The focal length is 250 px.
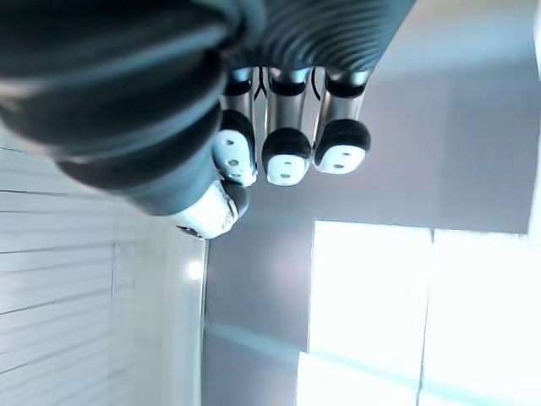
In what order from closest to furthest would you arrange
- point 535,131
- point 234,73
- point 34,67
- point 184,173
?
point 34,67, point 184,173, point 234,73, point 535,131

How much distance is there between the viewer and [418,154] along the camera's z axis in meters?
1.35

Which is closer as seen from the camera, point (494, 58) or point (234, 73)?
point (234, 73)

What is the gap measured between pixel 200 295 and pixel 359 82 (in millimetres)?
1988

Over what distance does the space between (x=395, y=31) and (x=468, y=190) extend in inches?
61.31

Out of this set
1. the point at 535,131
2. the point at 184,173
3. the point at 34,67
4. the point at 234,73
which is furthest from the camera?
the point at 535,131

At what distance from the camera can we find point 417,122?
53.28 inches

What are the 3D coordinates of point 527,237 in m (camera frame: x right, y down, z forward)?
(1.246, 0.115, 1.184)

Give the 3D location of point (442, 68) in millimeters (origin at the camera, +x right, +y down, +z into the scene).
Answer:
(910, -733, 1291)

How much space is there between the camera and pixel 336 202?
1520 millimetres

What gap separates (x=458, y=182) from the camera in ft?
4.23

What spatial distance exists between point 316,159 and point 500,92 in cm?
164.1

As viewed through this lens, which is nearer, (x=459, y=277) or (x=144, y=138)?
(x=144, y=138)

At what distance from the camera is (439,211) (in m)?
1.33

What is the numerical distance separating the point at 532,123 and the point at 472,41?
1.591 ft

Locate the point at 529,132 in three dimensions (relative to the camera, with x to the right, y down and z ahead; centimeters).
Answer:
(123.6, -37.5, 116.1)

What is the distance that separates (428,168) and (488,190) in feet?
0.93

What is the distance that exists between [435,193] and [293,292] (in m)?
0.98

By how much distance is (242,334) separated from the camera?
5.801ft

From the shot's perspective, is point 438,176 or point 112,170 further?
point 438,176

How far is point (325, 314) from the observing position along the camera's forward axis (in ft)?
5.12

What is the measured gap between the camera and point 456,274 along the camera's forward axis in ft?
4.28

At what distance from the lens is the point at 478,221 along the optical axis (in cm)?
126.2
